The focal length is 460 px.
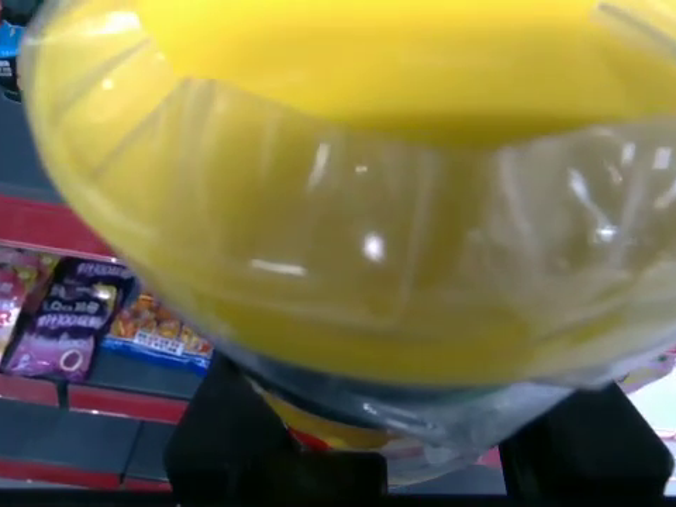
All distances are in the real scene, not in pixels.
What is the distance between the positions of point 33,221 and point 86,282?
454 millimetres

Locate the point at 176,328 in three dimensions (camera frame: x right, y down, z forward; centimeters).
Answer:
(-24.4, 11.5, 71.1)

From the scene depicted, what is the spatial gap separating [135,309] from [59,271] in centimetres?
16.5

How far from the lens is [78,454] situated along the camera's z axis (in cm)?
98.3

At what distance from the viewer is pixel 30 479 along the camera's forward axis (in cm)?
95.7

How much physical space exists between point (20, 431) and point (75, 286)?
0.46 metres

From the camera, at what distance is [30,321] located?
72.4 cm

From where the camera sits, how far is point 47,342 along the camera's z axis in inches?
27.56

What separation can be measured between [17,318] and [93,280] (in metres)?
0.12

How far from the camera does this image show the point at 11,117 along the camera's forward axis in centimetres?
41.2

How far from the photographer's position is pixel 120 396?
683mm

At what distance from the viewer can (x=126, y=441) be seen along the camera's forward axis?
1.01 meters

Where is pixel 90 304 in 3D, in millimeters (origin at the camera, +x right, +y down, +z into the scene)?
(-390, 82, 745)

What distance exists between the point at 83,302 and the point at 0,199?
43.9cm

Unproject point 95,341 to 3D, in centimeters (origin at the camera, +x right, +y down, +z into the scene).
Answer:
(-36.6, 13.4, 71.2)

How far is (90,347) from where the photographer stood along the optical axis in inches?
27.70

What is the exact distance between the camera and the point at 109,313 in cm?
74.1
